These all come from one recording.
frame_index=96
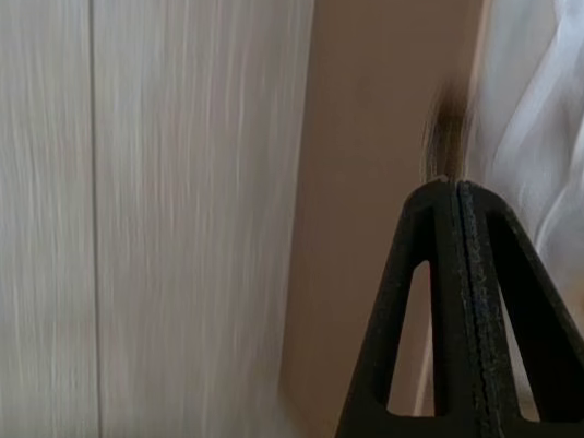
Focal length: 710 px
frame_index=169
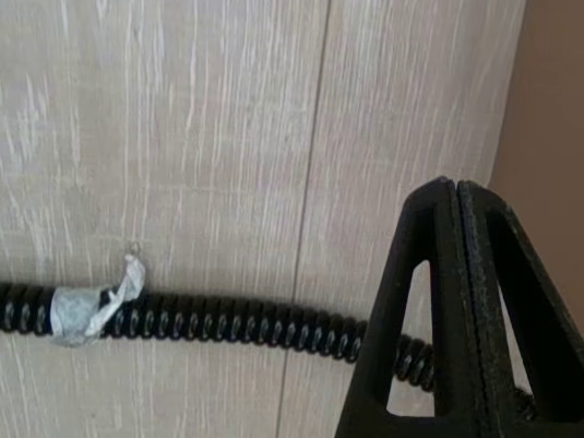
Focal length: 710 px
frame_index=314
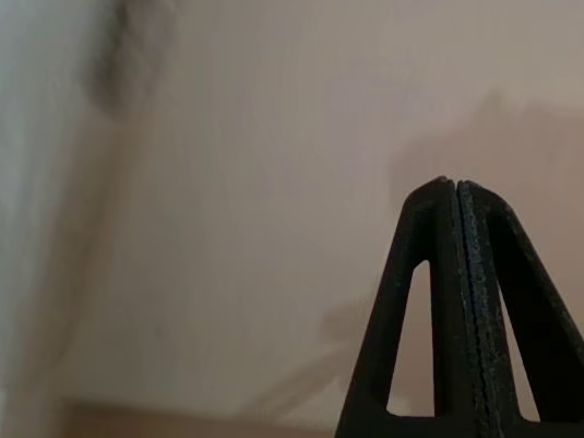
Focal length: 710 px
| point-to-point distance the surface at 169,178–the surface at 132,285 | 45 millimeters |
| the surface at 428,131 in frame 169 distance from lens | 305 millimeters |
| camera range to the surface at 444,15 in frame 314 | 284 millimeters |
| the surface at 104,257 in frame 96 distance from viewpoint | 281 millimeters |
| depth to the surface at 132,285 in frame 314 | 286 millimeters |
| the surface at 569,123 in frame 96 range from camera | 236 millimeters |
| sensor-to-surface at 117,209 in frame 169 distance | 310 millimeters |
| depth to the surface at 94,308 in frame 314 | 285 millimeters |
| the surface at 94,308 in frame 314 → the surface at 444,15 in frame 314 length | 180 millimeters |
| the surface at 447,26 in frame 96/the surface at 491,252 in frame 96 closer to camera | The surface at 491,252 in frame 96 |
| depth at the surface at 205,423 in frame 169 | 363 millimeters |
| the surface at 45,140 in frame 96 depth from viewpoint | 261 millimeters |
